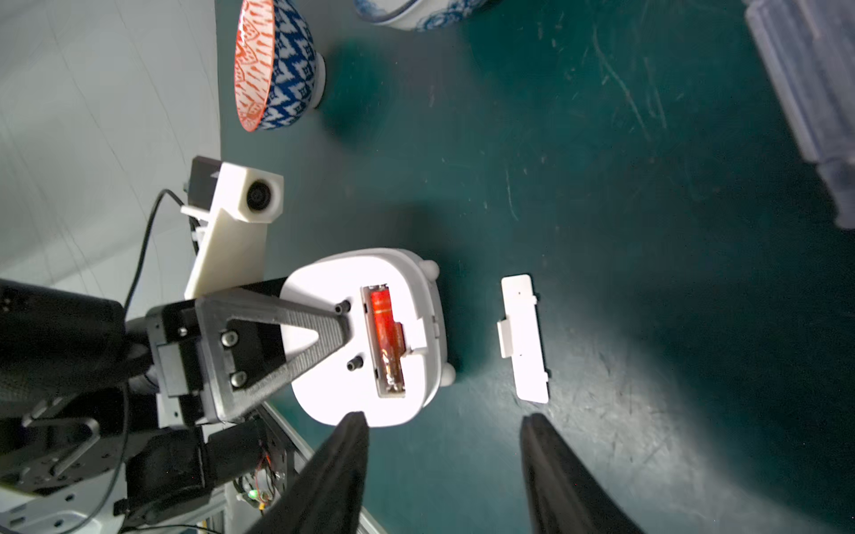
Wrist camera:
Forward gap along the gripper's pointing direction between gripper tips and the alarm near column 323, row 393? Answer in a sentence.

The axial distance from the jaws to the alarm near column 323, row 393 is 2.3 inches.

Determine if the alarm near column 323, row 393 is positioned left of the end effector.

yep

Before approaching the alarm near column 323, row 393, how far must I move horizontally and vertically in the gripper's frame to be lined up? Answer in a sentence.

To line the gripper up with the alarm near column 323, row 393 in its own frame, it should move 2.5 inches to the left and 2.0 inches down.

